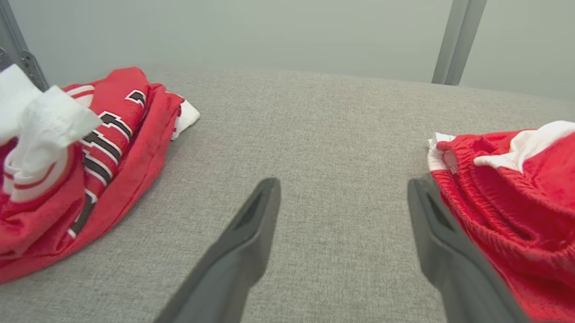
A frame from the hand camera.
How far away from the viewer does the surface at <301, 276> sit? ~17.9 cm
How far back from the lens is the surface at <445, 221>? ~8.1 cm
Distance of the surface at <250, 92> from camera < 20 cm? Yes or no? no
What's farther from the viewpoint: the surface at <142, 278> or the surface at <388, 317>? the surface at <142, 278>
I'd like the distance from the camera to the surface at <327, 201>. ~22.0 cm
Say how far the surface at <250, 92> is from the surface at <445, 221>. ~30.5 cm
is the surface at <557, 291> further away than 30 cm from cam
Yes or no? no
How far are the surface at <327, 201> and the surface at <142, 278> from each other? ~11.8 cm
